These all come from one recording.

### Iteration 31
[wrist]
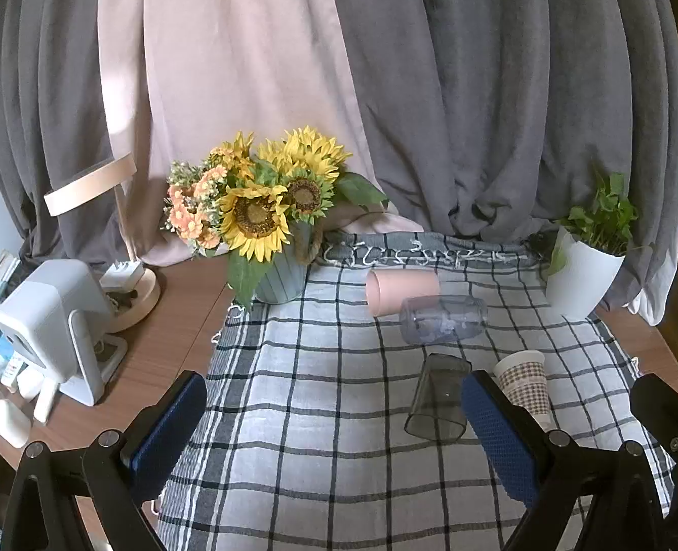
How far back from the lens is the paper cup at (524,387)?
0.298 m.

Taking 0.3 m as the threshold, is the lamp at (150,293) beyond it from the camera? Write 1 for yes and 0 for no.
1


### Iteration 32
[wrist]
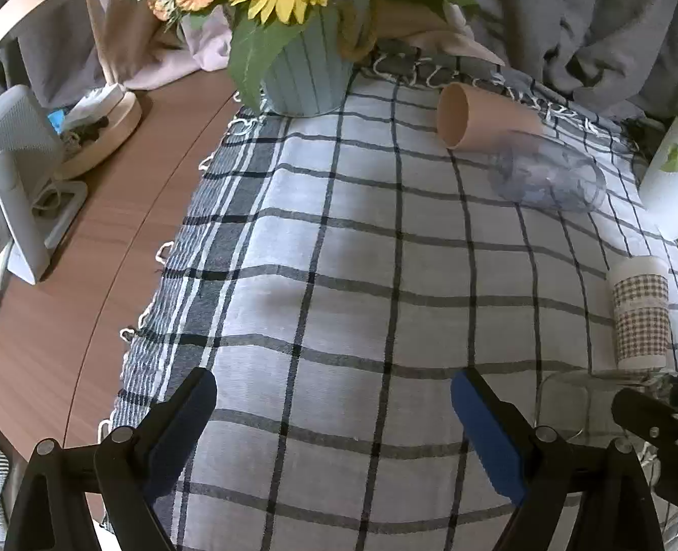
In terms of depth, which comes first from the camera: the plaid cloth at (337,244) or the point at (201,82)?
The plaid cloth at (337,244).

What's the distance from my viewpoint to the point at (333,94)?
0.300 m.


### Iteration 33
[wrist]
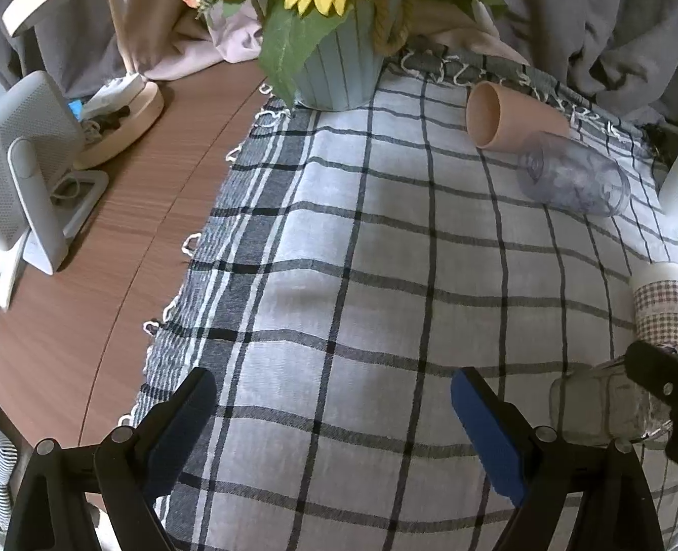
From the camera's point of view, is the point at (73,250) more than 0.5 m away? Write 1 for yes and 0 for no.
0


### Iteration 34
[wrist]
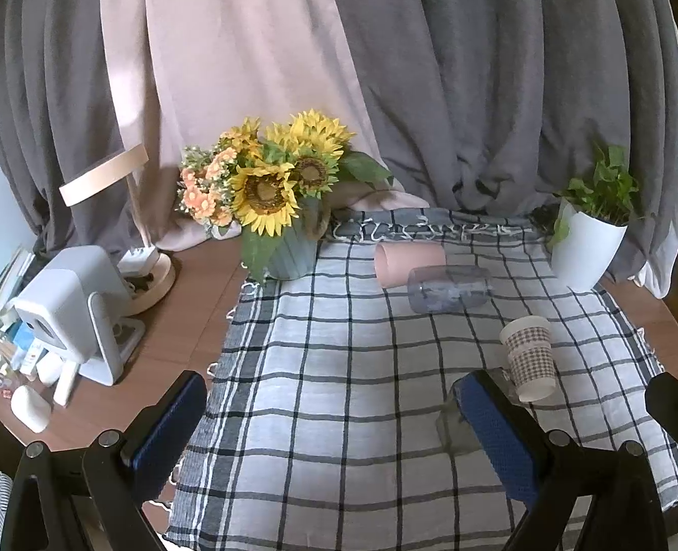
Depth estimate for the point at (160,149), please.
0.577 m.

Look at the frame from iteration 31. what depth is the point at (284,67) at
0.417 m.

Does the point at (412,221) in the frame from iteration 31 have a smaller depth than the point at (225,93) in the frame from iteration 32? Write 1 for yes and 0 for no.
0

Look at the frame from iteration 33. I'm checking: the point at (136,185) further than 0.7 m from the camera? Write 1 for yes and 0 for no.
0

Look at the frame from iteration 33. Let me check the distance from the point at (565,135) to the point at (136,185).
0.463 m.

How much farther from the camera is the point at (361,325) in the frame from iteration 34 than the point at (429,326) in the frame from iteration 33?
0.243 m.

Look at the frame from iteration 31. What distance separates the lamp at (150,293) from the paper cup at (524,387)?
0.608 m.

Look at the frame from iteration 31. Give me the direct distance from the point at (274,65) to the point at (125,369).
0.545 m.

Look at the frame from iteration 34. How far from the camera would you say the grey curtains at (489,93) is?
0.445 m.

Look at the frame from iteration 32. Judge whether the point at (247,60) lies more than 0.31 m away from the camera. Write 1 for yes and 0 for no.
0

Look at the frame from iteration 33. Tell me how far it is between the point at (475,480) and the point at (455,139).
0.305 m.

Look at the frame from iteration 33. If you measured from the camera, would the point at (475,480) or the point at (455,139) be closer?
The point at (475,480).

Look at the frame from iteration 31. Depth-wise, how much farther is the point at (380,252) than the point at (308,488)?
0.324 m.

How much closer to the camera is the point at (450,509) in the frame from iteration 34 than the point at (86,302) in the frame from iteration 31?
0.091 m.

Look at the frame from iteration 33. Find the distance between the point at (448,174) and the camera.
0.264 m.

